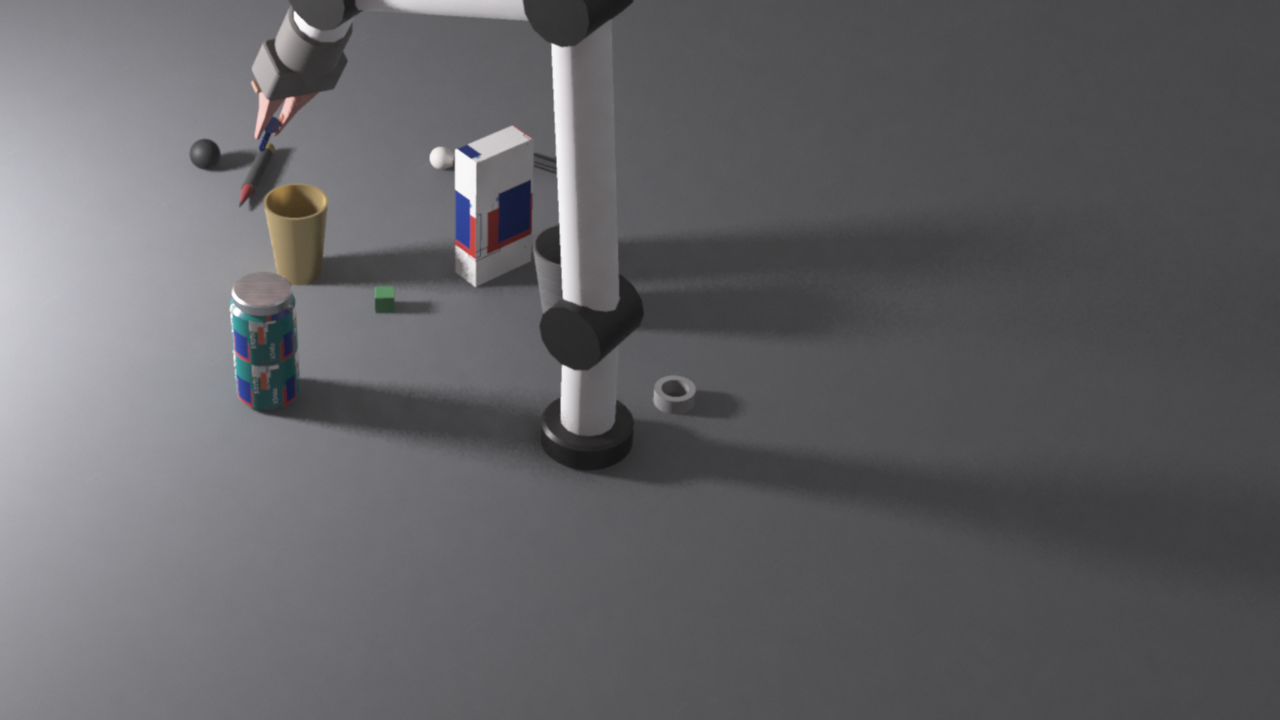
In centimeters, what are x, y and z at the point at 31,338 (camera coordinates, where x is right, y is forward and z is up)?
(-71.5, 282.2, 2.5)

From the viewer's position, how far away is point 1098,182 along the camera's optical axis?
10.472ft

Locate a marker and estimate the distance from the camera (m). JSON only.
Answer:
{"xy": [256, 172], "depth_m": 3.088}

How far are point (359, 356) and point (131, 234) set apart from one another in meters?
0.382

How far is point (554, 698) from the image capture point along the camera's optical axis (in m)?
2.403

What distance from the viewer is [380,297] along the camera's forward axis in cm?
287.8

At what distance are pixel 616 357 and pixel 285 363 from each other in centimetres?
37.9

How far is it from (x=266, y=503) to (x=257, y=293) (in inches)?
9.26

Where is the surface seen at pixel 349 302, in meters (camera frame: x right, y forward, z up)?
(-0.351, 2.906, 0.070)

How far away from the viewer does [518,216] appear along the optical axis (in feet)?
9.616

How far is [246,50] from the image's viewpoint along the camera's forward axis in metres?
3.356

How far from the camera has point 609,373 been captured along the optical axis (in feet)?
8.633

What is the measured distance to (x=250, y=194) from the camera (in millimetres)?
3063

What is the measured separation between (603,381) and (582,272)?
148 mm

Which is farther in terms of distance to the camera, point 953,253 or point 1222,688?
point 953,253

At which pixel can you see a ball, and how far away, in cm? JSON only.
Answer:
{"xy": [205, 154], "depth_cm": 309.0}

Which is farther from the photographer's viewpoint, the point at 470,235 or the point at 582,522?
the point at 470,235

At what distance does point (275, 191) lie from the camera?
2903mm

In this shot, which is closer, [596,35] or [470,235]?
[596,35]
